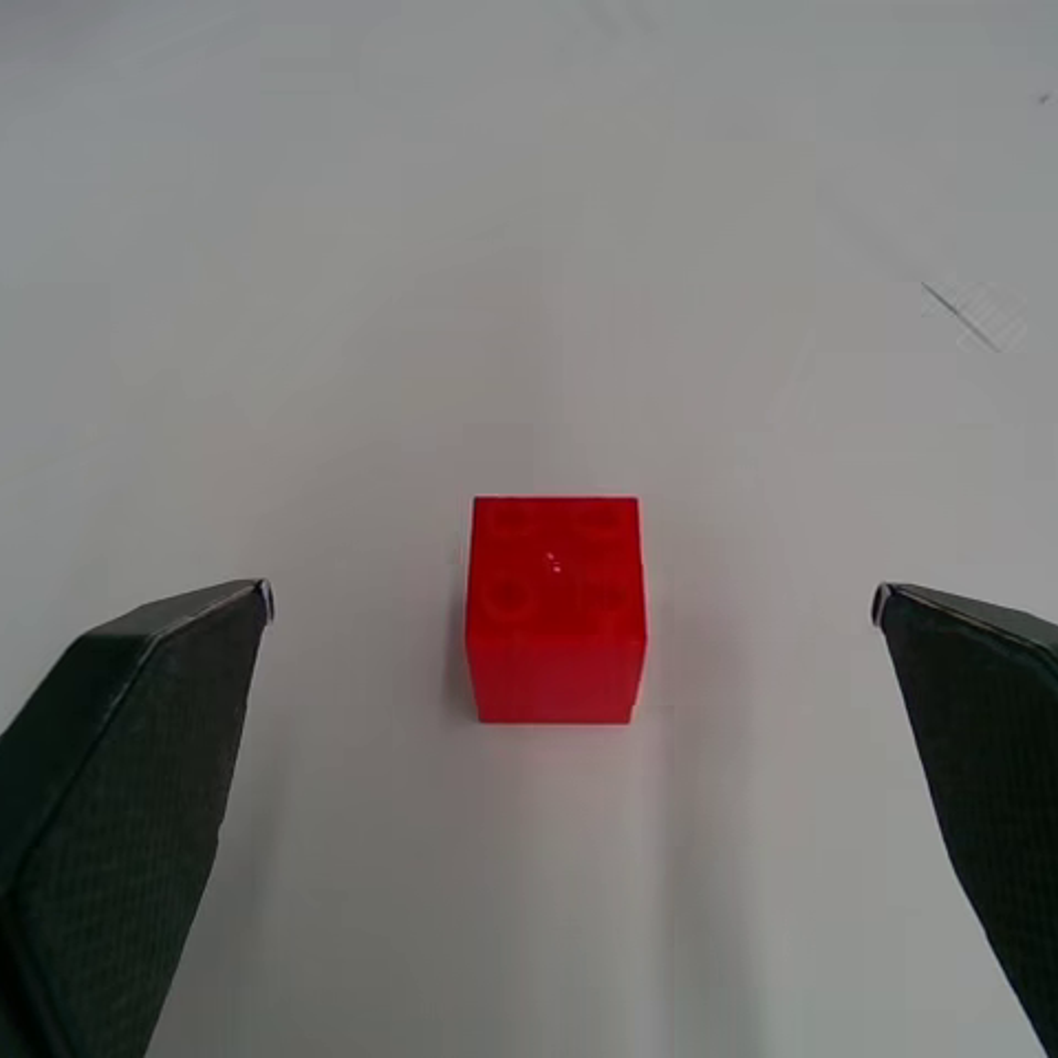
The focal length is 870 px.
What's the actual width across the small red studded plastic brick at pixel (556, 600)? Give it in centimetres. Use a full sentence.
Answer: A grasp on the small red studded plastic brick at pixel (556, 600) requires a jaw opening of about 2.9 cm.
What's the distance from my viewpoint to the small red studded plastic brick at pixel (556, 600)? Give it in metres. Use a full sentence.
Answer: The depth of the small red studded plastic brick at pixel (556, 600) is 0.142 m.
